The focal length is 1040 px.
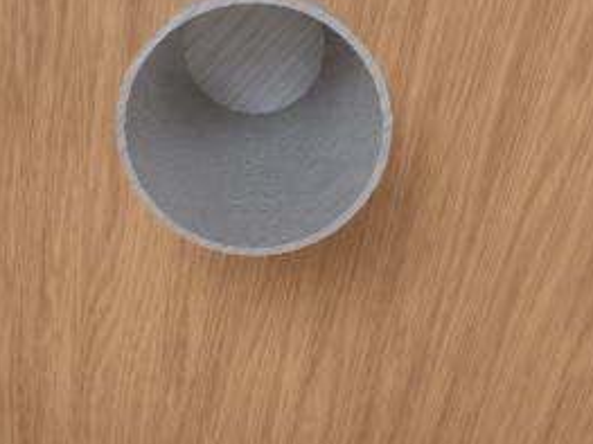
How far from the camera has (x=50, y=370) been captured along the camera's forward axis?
0.510 m

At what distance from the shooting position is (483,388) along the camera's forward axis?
523mm

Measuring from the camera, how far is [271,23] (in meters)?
0.435

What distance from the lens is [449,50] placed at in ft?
1.467

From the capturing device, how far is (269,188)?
1.315 ft

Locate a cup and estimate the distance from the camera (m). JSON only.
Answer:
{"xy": [253, 116], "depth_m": 0.450}

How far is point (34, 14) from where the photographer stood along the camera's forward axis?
43.4 cm

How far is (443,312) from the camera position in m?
0.503
